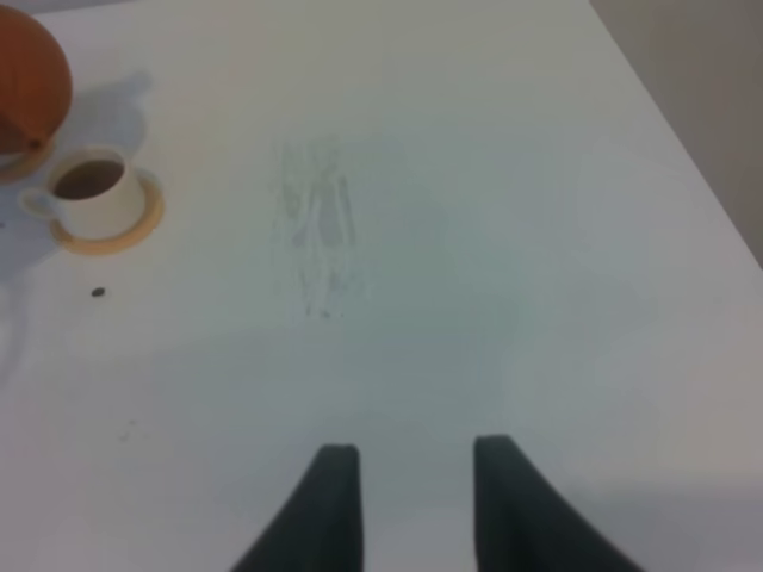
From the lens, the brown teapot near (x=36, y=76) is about 434 mm away.
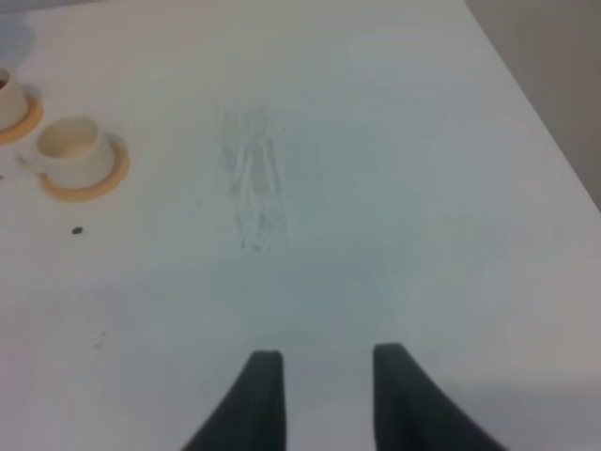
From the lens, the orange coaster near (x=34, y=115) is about 534 mm away.
